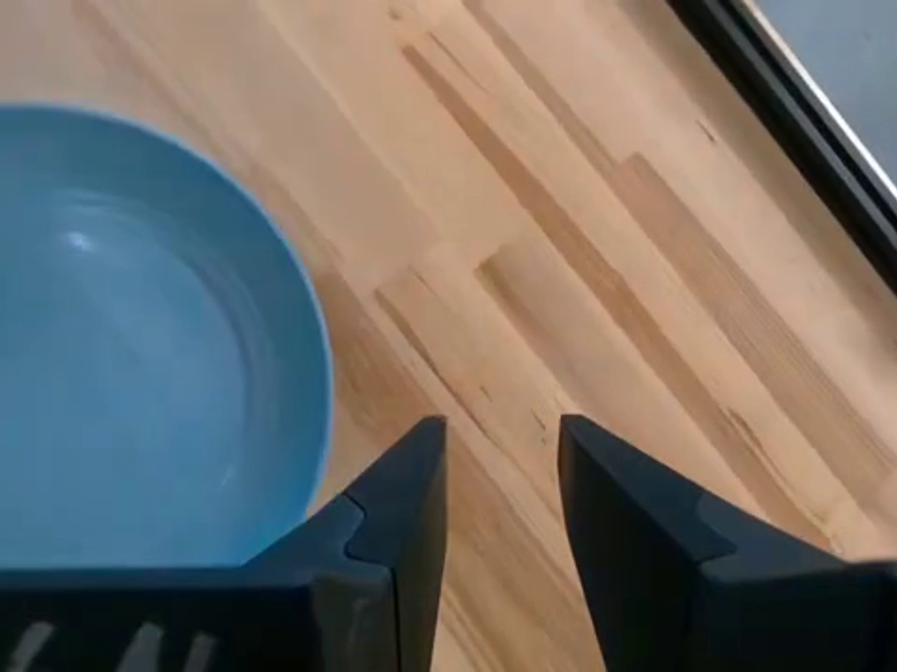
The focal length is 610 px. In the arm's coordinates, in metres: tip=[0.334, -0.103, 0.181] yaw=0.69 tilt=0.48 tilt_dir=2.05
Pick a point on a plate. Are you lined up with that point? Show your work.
Plate: at (90, 383)
Spot straight below the gripper: (429, 419)
Error right in the picture: about -0.156 m
Error up in the picture: about 0.016 m
Picture right, in the arm's axes = (cos(yaw), sin(yaw)) = (cos(0.69), sin(0.69)) = (0.771, 0.637)
Picture up, in the arm's axes = (-sin(yaw), cos(yaw)) = (-0.637, 0.771)
Move = error right * picture right + error up * picture up = -0.156 * (0.771, 0.637) + 0.016 * (-0.637, 0.771) = (-0.130, -0.087) m
Goal = tip + move = (0.334, -0.103) + (-0.130, -0.087) = (0.204, -0.190) m
Length of the move = sqrt((-0.130)^2 + (-0.087)^2) = 0.156 m
Lined up (within 0.02 m)? 0.156 >= 0.02, so no
